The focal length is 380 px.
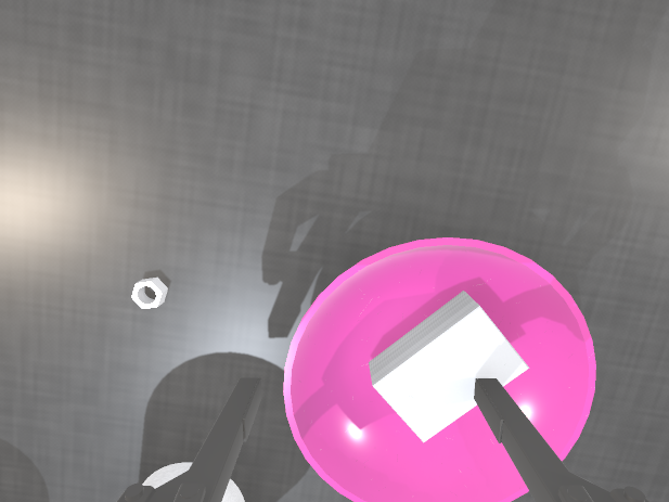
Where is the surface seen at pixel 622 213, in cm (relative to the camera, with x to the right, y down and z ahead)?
(13.4, -1.8, 17.7)

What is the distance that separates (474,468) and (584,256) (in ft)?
0.38

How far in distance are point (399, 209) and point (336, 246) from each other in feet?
0.11

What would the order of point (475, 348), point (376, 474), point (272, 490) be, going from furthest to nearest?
point (272, 490) → point (376, 474) → point (475, 348)

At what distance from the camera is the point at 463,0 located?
15.9 cm

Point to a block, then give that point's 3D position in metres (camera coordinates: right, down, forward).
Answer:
(444, 365), at (0.046, 0.049, 0.162)

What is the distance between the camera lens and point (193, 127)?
171mm

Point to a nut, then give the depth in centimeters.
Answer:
(142, 296), 18.4 centimeters

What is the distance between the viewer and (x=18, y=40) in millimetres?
164

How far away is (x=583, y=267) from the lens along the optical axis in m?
0.18

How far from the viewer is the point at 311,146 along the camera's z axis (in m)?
0.17

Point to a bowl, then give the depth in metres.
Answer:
(384, 313), 0.184 metres

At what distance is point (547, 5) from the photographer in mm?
159

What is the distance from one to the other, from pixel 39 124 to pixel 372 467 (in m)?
0.22

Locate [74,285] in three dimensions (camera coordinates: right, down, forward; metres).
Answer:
(-0.125, 0.017, 0.186)

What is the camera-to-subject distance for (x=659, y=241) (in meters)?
0.18

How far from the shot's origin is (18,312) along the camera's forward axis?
0.19 meters

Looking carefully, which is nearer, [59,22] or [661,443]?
[59,22]

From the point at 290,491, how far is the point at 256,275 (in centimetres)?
12.2
